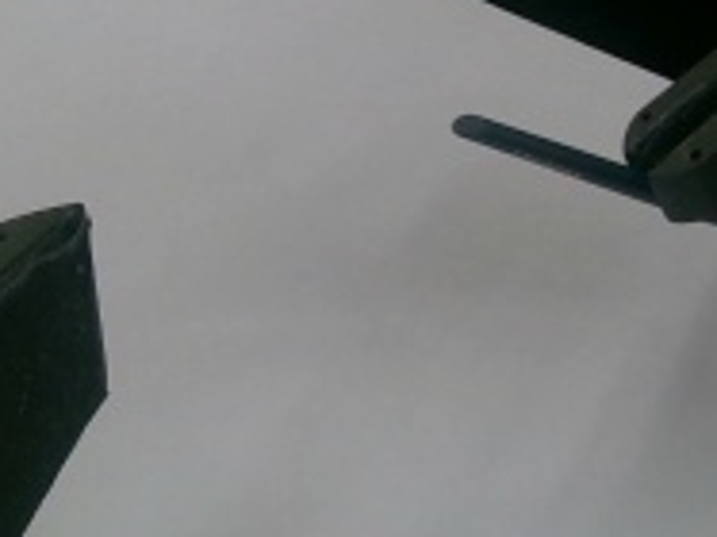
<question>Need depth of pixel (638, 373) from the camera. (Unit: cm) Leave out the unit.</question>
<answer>28.3</answer>
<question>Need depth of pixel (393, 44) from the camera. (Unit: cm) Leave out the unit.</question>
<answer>45.6</answer>
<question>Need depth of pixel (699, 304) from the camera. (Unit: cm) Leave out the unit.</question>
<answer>32.4</answer>
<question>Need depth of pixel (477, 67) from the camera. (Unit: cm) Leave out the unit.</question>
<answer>45.8</answer>
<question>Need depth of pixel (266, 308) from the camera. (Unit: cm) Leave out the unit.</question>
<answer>26.5</answer>
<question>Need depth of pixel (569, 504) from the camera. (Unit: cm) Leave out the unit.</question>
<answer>23.1</answer>
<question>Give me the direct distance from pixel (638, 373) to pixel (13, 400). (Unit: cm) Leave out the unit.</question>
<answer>24.2</answer>
